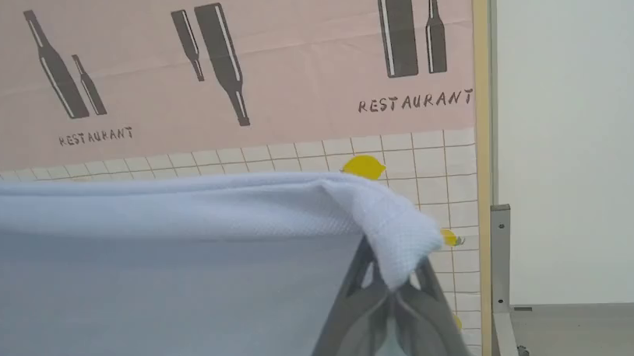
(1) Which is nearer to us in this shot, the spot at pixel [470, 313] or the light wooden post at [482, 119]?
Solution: The light wooden post at [482, 119]
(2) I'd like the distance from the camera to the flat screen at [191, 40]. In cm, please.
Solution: 64.6 centimeters
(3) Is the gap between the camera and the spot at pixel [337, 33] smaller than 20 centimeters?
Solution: No
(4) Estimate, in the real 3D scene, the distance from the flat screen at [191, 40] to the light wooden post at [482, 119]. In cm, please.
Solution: 46.7 centimeters
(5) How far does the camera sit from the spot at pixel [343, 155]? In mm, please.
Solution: 653 millimeters
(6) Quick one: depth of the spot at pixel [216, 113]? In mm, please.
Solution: 692 millimeters
